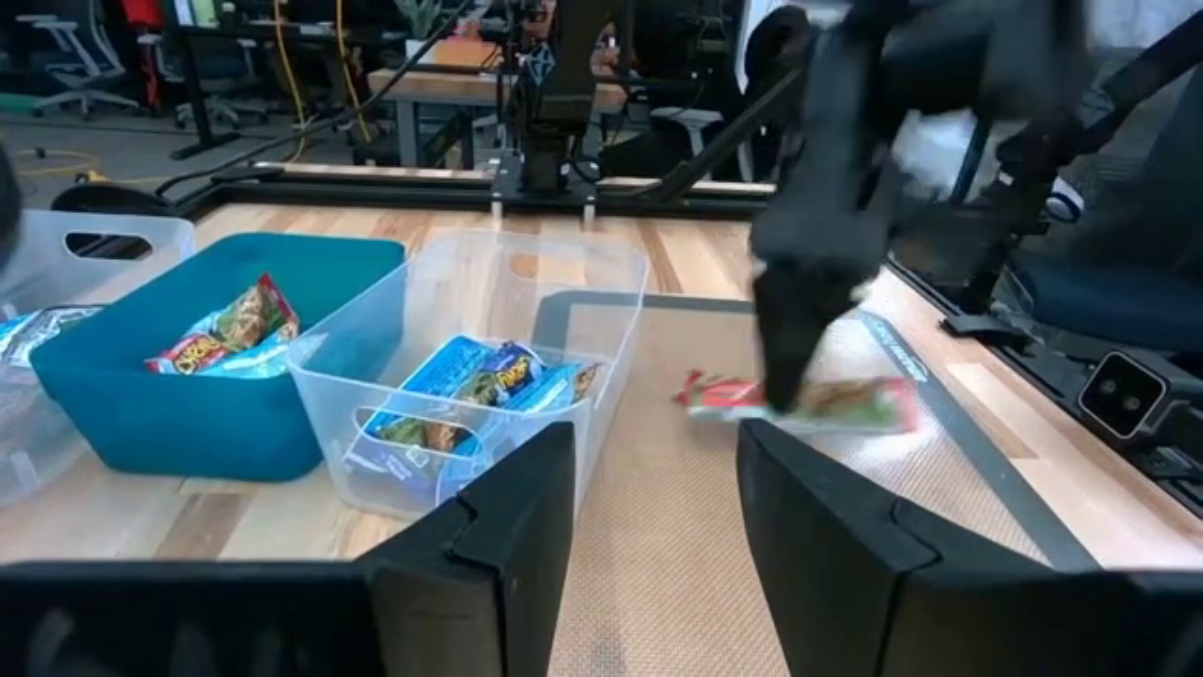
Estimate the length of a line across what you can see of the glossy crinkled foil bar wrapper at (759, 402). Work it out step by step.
Physical size ≈ 14.7 cm
Edges: (675, 400), (916, 407)
Apparent size = √((916 − 675)² + (407 − 400)²) = 241 px
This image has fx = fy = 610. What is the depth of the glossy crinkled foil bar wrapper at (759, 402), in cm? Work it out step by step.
Distance = focal length × physical size ÷ apparent size = 610 × 14.7 ÷ 241 = 37.2 cm
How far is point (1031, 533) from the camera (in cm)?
31.7
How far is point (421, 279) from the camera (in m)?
0.461
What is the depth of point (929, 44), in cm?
26.8
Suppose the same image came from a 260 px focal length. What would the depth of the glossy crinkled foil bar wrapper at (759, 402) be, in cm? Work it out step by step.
Distance = focal length × physical size ÷ apparent size = 260 × 14.7 ÷ 241 = 15.9 cm
